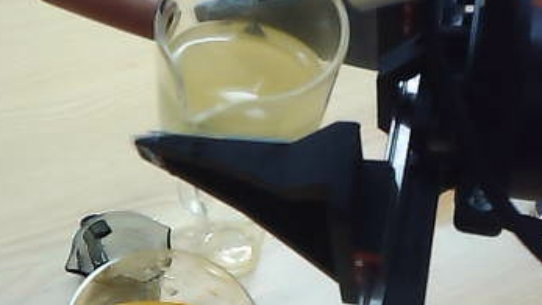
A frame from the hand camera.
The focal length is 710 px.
Is the breadth of the pineapple juice at (242,74) smaller than 10 centimetres? Return JSON.
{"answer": true}

